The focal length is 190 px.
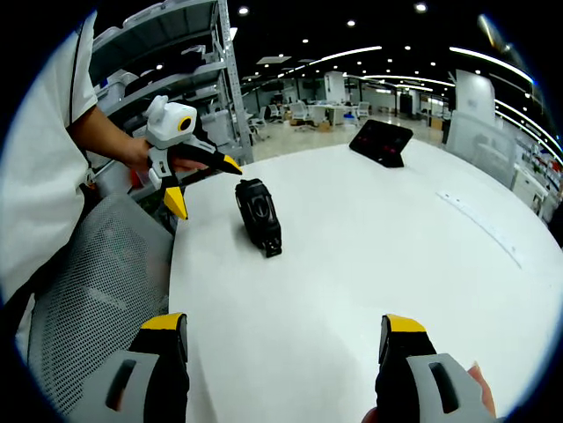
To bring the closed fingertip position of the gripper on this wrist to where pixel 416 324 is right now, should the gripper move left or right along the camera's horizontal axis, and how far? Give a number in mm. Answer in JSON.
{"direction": "right", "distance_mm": 72}

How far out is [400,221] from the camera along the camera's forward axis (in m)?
0.279

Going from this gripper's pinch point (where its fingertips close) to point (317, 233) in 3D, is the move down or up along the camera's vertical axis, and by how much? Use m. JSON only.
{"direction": "up", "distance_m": 0.046}

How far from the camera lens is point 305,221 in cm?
31.3

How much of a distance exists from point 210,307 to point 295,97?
21.878 ft

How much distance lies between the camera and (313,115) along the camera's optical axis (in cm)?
431.1

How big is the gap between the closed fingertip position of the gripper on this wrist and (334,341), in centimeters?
8.1

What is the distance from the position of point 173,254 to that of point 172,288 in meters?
0.082

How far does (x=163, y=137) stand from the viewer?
21.2 cm

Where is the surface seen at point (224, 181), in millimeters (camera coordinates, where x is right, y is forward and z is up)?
(-174, 518, 123)

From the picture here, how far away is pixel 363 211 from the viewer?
1.032 feet

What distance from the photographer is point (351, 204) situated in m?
0.333

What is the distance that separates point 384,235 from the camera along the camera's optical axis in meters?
0.260

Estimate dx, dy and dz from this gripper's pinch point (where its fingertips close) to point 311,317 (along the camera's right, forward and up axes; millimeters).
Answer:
(26, 57, -41)

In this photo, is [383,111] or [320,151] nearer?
[320,151]

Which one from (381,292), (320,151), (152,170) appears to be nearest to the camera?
(381,292)

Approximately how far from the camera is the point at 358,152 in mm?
572

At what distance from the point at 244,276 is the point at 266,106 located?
241.17 inches

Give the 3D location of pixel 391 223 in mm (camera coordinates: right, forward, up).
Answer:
(180, 278, -1)

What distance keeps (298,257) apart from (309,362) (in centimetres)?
14.1

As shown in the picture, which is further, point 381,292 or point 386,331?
point 381,292

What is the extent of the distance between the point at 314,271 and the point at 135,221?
0.309 metres

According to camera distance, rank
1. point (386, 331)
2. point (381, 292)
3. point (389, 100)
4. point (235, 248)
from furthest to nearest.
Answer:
point (389, 100)
point (235, 248)
point (381, 292)
point (386, 331)

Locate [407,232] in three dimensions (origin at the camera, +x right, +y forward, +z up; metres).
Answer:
(0.202, 0.257, -0.015)

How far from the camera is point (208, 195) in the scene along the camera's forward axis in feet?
1.508

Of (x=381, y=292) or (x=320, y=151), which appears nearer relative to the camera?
(x=381, y=292)

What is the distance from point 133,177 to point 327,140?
3287 millimetres
